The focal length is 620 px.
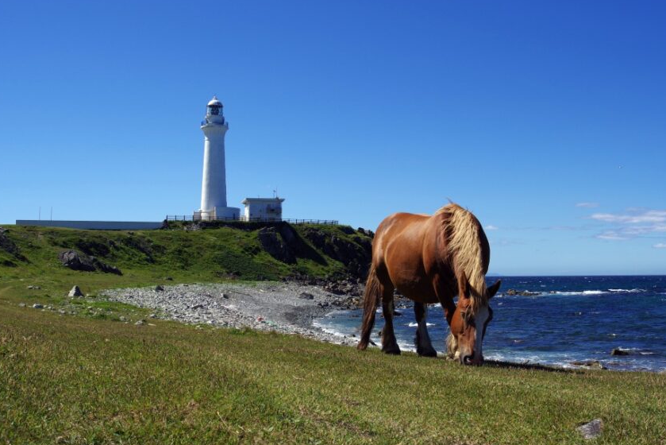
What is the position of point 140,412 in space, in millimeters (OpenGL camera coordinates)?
(-2150, -2129, -6957)

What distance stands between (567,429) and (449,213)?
658 cm

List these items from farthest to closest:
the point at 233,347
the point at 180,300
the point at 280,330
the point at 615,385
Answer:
the point at 180,300 > the point at 280,330 > the point at 233,347 > the point at 615,385

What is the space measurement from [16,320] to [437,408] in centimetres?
1361

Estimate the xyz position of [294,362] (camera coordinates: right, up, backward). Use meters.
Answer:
(-0.74, -2.71, -12.00)

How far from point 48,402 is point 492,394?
606 cm

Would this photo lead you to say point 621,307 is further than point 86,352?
Yes

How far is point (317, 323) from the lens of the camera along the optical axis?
158 feet

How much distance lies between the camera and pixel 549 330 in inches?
1778

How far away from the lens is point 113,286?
151 feet

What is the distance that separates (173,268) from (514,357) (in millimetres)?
52807

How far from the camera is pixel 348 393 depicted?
29.6ft

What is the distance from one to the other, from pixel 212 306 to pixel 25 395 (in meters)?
36.7

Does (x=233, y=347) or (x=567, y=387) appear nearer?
(x=567, y=387)

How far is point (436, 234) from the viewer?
1337cm

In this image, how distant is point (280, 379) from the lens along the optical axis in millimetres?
9700

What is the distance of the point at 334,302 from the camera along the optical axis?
69.7m

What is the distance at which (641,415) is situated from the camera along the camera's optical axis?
832 centimetres

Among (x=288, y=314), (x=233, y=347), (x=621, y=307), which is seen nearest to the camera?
(x=233, y=347)

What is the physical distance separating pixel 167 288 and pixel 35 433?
47303 mm

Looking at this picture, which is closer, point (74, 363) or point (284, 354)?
point (74, 363)

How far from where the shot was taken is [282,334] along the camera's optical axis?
20.4 m

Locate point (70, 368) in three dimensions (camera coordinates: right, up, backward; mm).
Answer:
(-3805, -2111, -9015)
